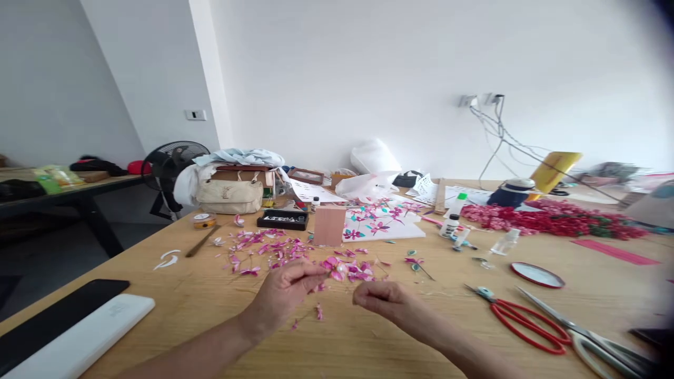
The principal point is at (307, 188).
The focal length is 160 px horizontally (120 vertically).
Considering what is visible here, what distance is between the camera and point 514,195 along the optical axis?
2.253ft

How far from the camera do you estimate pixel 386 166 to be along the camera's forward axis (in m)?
1.101

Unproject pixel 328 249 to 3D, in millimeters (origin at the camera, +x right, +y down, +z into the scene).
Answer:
(54, 213, 434)

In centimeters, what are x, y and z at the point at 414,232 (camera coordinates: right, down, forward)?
(32.8, 18.1, 50.7)

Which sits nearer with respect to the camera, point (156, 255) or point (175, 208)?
point (156, 255)

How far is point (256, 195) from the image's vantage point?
635mm

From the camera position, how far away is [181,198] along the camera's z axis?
70.2 centimetres

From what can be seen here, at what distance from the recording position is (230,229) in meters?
0.522

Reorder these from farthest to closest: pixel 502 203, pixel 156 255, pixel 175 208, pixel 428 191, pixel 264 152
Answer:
1. pixel 175 208
2. pixel 428 191
3. pixel 502 203
4. pixel 264 152
5. pixel 156 255

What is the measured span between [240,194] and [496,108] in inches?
63.02

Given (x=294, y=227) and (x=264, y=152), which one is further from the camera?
(x=264, y=152)

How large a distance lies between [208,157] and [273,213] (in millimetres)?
372

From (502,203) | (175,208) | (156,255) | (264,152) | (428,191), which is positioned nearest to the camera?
(156,255)

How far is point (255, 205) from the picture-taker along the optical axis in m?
0.637

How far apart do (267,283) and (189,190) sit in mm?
681

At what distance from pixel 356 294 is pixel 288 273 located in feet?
0.372

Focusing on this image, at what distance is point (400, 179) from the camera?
41.63 inches

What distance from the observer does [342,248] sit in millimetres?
437

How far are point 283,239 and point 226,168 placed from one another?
0.444 meters

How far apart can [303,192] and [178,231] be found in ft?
1.568

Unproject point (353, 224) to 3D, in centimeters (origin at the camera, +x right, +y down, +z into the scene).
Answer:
(13.8, 14.4, 50.3)

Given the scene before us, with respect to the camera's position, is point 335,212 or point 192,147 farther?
point 192,147

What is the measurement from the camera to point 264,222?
547 millimetres
